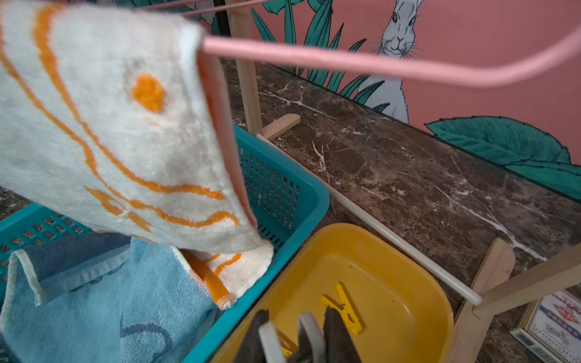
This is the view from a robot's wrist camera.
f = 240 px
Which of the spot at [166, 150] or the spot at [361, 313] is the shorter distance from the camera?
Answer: Should be the spot at [166, 150].
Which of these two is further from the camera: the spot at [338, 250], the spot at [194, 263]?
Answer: The spot at [338, 250] is deeper.
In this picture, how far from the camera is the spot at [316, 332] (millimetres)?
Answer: Maybe 76 mm.
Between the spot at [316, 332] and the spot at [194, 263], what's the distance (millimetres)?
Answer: Around 188 mm.
